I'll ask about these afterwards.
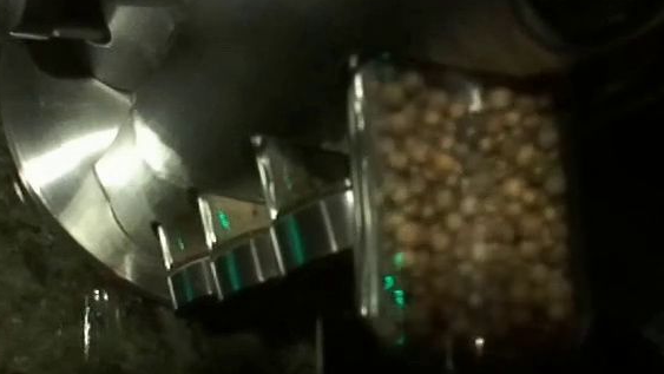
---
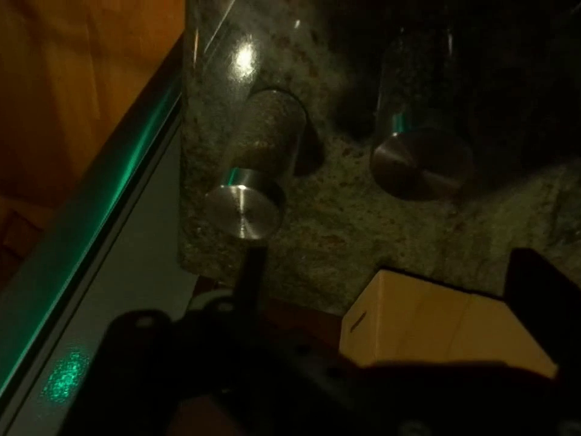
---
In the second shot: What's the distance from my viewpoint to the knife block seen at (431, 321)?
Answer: around 378 mm
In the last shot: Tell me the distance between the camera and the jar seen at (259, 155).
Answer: around 246 mm
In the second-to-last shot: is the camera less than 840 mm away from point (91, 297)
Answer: yes
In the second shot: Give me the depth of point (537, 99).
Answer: around 254 mm
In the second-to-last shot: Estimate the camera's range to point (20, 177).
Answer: around 348 mm
